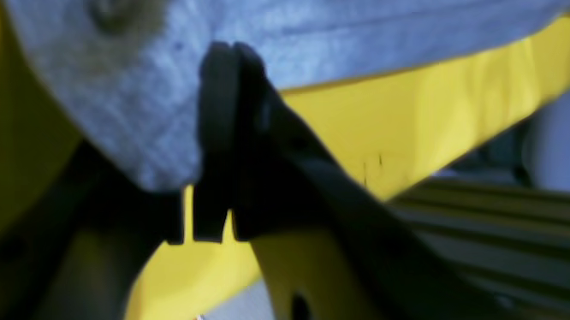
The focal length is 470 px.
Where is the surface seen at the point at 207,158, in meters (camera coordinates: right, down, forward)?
(-0.016, 0.000, 0.096)

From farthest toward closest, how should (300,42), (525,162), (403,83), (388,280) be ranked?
(525,162) → (403,83) → (300,42) → (388,280)

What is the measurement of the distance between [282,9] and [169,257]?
3.39 inches

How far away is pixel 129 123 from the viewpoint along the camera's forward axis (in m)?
0.088

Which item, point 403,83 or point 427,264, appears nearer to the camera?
point 427,264

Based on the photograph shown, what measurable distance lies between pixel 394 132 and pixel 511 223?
0.620ft

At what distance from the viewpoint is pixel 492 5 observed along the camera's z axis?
257mm

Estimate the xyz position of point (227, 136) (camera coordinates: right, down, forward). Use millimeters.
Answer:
(-12, -5, 96)

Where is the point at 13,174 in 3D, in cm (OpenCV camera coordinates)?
(-6.8, 0.4, 10.8)

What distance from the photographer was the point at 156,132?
0.292 feet

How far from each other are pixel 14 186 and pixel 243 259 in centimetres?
8.4

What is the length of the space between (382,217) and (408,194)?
1.220ft

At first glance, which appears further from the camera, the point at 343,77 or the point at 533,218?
the point at 533,218

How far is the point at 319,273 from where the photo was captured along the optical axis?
0.252 feet

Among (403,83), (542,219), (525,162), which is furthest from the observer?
(525,162)

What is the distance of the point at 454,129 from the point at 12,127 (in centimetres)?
21.5

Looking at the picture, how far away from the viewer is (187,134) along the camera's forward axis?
0.305 feet

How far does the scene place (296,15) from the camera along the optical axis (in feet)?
0.504

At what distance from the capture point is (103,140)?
86mm

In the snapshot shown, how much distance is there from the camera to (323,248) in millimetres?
74

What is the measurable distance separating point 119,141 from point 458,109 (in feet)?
0.695

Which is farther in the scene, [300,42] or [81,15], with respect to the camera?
[300,42]

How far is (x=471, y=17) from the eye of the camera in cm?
24.4
